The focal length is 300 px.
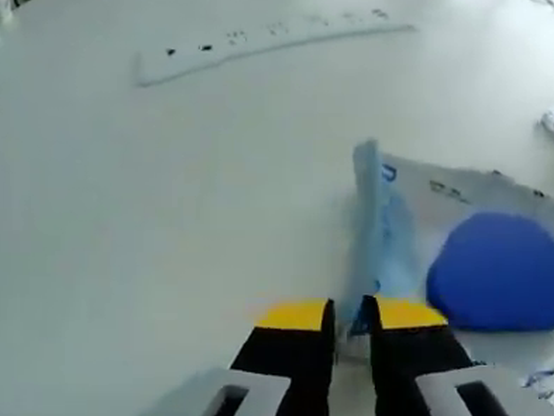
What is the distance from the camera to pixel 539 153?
181 mm

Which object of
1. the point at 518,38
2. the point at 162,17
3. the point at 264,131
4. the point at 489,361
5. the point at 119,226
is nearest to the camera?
the point at 489,361

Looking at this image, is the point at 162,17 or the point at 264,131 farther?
the point at 162,17

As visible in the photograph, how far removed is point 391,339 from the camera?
0.250 feet

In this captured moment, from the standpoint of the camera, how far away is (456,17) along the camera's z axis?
29.3 centimetres

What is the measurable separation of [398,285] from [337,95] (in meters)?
0.142

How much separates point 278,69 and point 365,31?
4.50 inches

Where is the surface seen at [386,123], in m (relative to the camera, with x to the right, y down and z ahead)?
(0.076, -0.059, 0.192)

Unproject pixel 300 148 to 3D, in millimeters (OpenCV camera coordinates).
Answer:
(14, -36, 181)

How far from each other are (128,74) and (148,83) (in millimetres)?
32

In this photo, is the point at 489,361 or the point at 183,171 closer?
the point at 489,361

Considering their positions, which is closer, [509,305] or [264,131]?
[509,305]

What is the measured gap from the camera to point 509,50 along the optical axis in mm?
265

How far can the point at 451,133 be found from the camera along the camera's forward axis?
0.618 ft

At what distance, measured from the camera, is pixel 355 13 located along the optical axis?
10.70 inches

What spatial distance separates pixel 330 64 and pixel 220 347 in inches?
8.55

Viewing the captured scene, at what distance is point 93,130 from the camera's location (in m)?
0.192

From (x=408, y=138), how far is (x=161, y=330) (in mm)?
190

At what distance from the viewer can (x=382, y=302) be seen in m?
0.097

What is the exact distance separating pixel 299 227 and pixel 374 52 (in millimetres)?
184

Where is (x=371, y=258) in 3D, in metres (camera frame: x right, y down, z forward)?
(0.044, 0.025, 0.135)

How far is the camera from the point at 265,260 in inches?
5.88

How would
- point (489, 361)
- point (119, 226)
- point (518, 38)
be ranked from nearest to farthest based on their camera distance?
point (489, 361) → point (119, 226) → point (518, 38)
